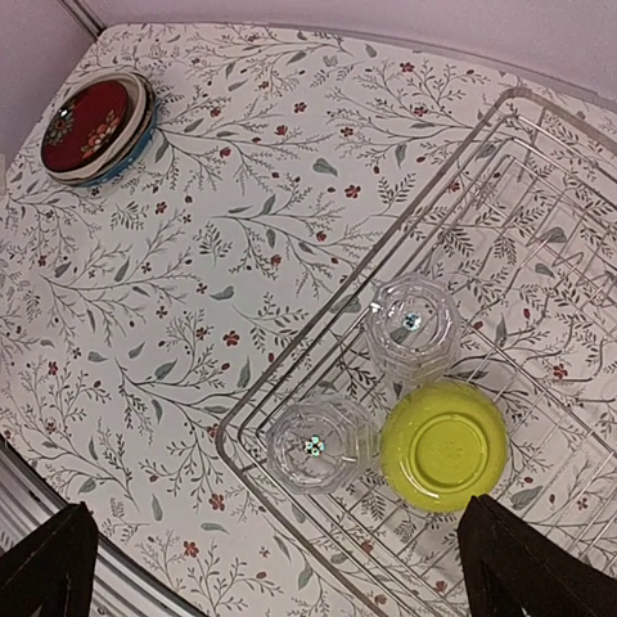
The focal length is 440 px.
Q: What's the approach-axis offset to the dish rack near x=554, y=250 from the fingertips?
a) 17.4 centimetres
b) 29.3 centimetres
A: b
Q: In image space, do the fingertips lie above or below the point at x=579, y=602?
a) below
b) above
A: b
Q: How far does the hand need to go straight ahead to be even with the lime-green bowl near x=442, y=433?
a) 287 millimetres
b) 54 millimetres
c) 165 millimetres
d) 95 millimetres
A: c
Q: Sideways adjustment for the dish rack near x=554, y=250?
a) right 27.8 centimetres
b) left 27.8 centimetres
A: a
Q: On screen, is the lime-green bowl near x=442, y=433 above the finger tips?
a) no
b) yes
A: b
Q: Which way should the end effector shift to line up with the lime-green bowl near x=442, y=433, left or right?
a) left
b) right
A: b
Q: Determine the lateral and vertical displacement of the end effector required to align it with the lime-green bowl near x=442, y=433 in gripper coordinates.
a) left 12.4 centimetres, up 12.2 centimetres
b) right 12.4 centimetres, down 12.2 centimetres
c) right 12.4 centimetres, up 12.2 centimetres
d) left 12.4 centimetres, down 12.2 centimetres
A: b
